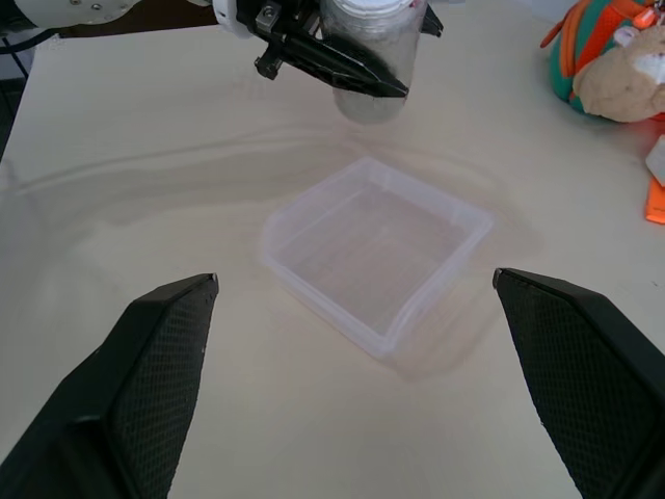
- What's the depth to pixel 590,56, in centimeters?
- Depth: 39.6 centimeters.
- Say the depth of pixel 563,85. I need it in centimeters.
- I'd say 43.4 centimeters.
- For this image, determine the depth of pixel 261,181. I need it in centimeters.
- I'd estimate 33.0 centimeters.
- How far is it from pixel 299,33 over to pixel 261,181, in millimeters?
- Around 126 millimeters, point to point.
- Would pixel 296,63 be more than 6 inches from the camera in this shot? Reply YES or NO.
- YES
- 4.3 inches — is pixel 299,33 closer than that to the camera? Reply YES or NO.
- NO
